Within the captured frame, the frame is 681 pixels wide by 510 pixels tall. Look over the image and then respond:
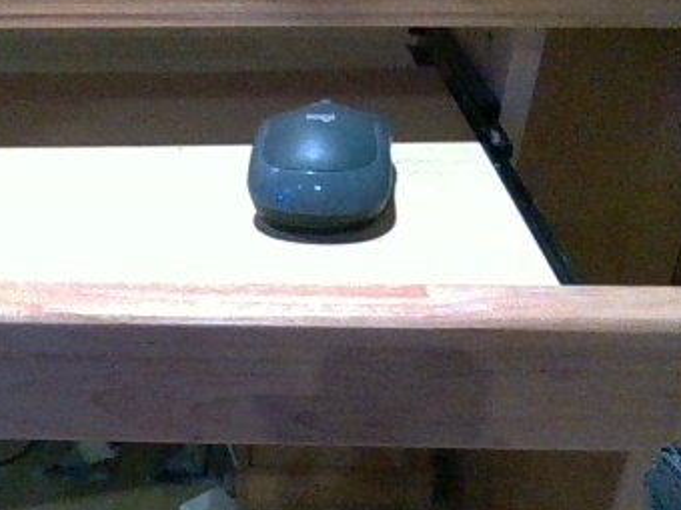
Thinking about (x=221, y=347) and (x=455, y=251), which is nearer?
(x=221, y=347)

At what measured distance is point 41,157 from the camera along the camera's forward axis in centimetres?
38.6

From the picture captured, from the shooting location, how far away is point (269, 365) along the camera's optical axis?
0.784 feet

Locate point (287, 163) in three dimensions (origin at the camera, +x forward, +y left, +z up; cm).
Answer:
(30.9, 2.1, 3.5)

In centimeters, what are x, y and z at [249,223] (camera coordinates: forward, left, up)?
(32.9, 3.8, 1.3)

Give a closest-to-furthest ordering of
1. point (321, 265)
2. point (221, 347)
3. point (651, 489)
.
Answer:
1. point (651, 489)
2. point (221, 347)
3. point (321, 265)

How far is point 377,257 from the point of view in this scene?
304 millimetres

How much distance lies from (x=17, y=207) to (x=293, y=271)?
136 millimetres

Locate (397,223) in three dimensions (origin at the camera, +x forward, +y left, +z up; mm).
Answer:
(332, -22, 13)

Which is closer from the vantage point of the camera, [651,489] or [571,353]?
[651,489]

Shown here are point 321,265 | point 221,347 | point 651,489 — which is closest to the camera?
point 651,489

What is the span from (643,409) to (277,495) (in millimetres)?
863

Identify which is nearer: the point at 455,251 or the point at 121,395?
the point at 121,395

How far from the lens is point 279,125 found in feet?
1.071

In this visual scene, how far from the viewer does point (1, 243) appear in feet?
1.005

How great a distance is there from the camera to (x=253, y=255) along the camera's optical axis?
303 millimetres

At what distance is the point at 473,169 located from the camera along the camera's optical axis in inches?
15.06

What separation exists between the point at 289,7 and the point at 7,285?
0.201 meters

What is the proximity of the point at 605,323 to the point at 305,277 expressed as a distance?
0.101 m

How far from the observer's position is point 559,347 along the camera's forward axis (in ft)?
0.795

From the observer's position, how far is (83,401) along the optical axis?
0.241 metres

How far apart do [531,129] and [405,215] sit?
177mm

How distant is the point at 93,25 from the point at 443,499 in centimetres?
92.8
